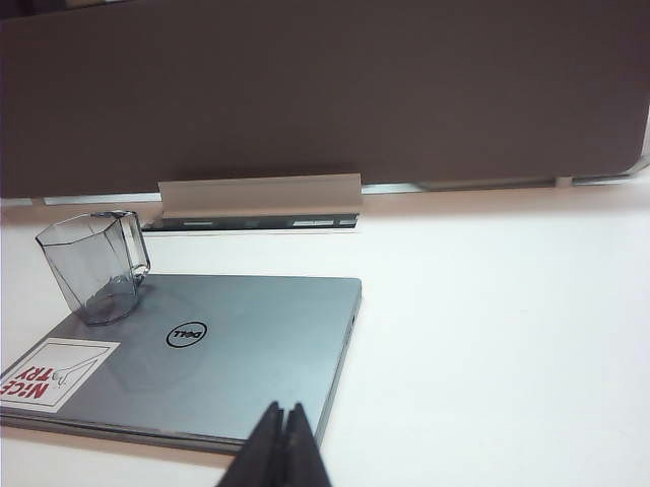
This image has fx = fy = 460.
From this vantage point, how far off is the Dell logo at column 186, row 335? Reply in plain English.
The depth is 467 millimetres.
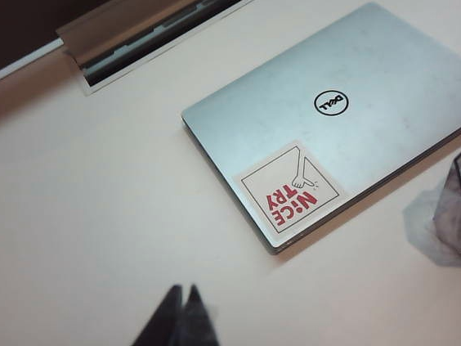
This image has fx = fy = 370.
From this vantage point, how far off is the laptop at column 337, row 117? Reply in plain English.
The depth is 444 millimetres.
